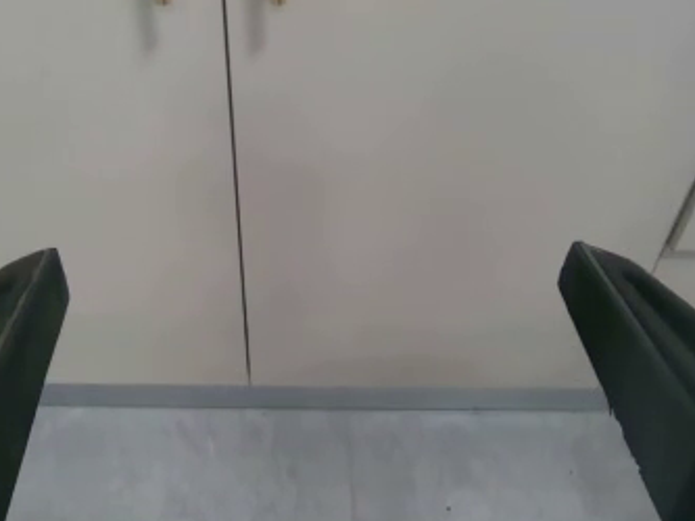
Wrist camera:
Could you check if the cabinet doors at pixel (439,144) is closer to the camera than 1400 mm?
yes
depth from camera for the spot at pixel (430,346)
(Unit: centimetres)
around 77.6 cm
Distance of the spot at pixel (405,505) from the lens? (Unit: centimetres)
around 83.2 cm
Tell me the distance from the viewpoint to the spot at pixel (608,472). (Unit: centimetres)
around 88.9 cm
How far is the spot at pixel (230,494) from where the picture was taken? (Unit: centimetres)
around 82.4 cm
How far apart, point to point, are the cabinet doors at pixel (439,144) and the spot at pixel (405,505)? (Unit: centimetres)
around 45.9 cm
